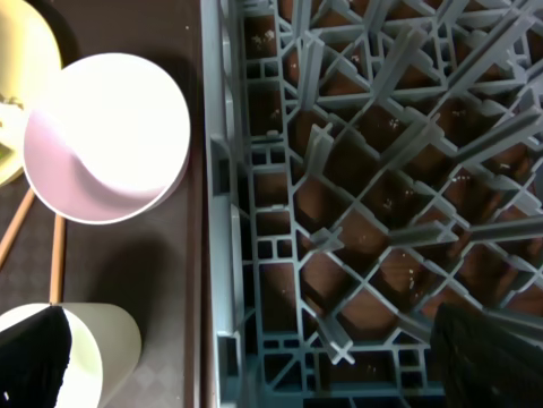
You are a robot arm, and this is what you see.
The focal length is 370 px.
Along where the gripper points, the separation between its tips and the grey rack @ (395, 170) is 168 mm.
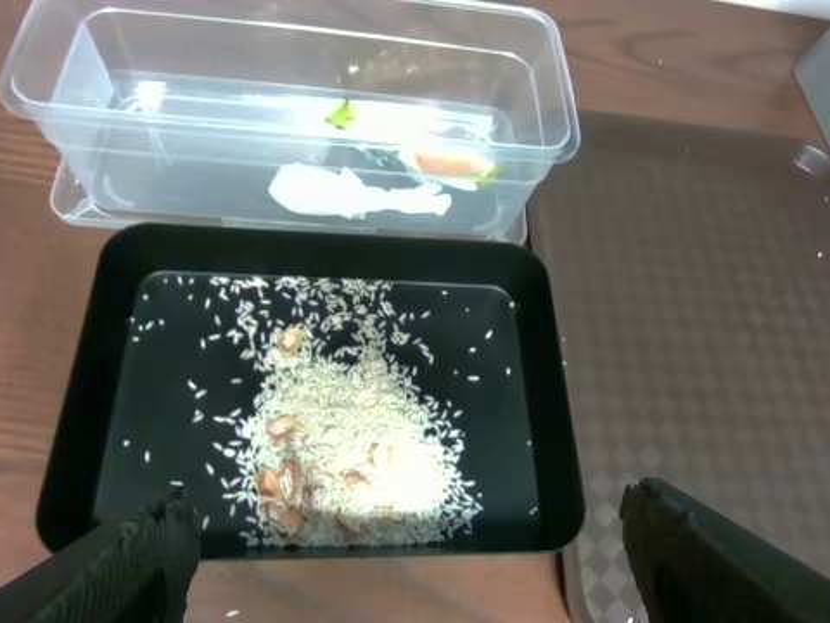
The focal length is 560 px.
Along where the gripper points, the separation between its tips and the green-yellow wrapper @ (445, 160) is 260 mm.
